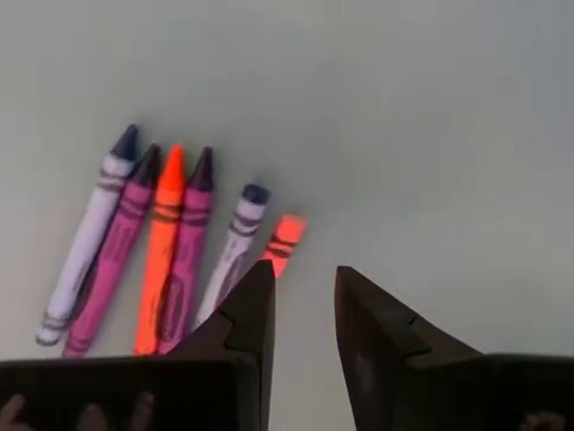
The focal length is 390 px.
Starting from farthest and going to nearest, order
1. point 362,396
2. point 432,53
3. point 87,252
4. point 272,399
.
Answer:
point 272,399, point 87,252, point 432,53, point 362,396

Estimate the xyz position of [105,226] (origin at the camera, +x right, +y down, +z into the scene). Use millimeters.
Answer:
(-58, 4, 123)

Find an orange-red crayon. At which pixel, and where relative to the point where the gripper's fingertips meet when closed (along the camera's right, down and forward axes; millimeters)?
(287, 231), offset (-6, -14, 12)

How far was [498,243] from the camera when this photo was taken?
0.127m

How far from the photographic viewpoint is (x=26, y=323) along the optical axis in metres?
0.147

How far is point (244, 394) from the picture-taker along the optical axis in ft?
0.191

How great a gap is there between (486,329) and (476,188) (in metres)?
0.055

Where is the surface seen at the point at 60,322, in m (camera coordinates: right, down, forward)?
(-0.082, 0.039, 0.137)

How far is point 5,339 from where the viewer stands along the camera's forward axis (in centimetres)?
15.1

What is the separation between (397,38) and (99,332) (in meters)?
0.138

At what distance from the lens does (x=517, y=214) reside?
0.123 metres

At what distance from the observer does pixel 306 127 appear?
114mm

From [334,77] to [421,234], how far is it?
5.7 centimetres

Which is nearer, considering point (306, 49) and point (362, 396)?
point (362, 396)

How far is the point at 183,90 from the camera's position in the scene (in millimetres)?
110

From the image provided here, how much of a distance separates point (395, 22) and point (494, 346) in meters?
0.116

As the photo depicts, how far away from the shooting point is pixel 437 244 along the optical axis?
12.8 cm

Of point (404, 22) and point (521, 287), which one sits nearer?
point (404, 22)
